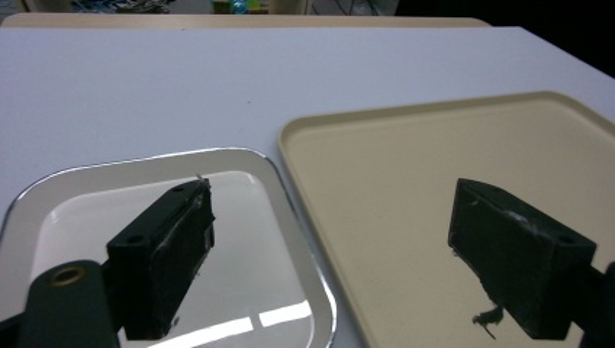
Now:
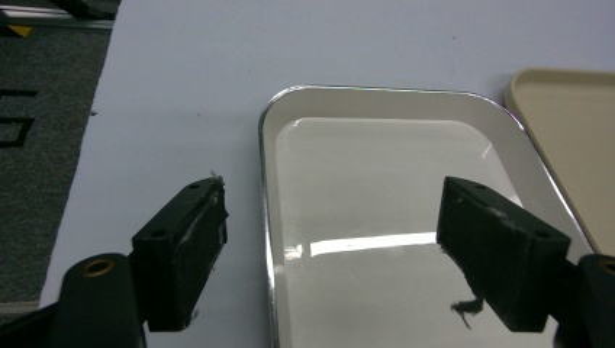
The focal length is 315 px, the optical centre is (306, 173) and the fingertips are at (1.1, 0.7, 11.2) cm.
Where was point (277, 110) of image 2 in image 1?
[39, 196]
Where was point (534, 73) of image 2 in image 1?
[303, 120]
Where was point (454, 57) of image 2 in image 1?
[244, 118]
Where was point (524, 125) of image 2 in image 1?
[283, 166]
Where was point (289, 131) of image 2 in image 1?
[60, 210]
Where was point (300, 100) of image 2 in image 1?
[72, 181]
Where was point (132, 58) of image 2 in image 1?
out of view
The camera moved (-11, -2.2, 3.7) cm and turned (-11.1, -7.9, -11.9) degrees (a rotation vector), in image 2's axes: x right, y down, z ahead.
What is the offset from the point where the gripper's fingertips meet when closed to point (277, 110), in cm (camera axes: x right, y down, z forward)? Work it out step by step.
In image 1: (39, 196)
Lens distortion: small
With the camera's turn undone = (39, 196) rotated by (11.1, 7.9, 11.9) degrees = (109, 89)
Disparity in x = 109 - 277 = -168 px
Pixels from centre = 109 - 306 = -197 px
Depth = (focal length * move right - pixels from centre * move ahead) / disparity = (315 * (-11) - (-197) * 3.7) / (-168) = (-3465 - (-728.9)) / (-168) = -2736.1 / (-168) = 16.3 cm
Right of the camera = (x - centre x) * depth / focal length = (277 - 306) * 16.3 / 315 = -1.5 cm
Down from the camera = (y - centre y) * depth / focal length = (110 - 173) * 16.3 / 315 = -3.3 cm
Offset = (right, down, depth) - fingertips = (-1.5, -3.3, 16.3) - (1.1, 0.7, 11.2) = (-2.6, -4.0, 5.1) cm
If I closed now, would that point be between the fingertips? no
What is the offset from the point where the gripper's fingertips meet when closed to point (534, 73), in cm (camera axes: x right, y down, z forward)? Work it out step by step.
In image 1: (303, 120)
Lens distortion: small
With the camera's turn undone = (303, 120) rotated by (11.1, 7.9, 11.9) degrees = (366, 59)
Disparity in x = 366 - 534 = -168 px
Pixels from centre = 366 - 306 = 60 px
Depth = (focal length * move right - pixels from centre * move ahead) / disparity = (315 * (-11) - 60 * 3.7) / (-168) = (-3465 - 222) / (-168) = -3687 / (-168) = 21.9 cm
Right of the camera ~ 16.1 cm
Down from the camera ~ -7.0 cm
Offset = (right, down, depth) - fingertips = (16.1, -7.0, 21.9) - (1.1, 0.7, 11.2) = (15.0, -7.7, 10.7) cm
If I closed now, would that point be between the fingertips? no
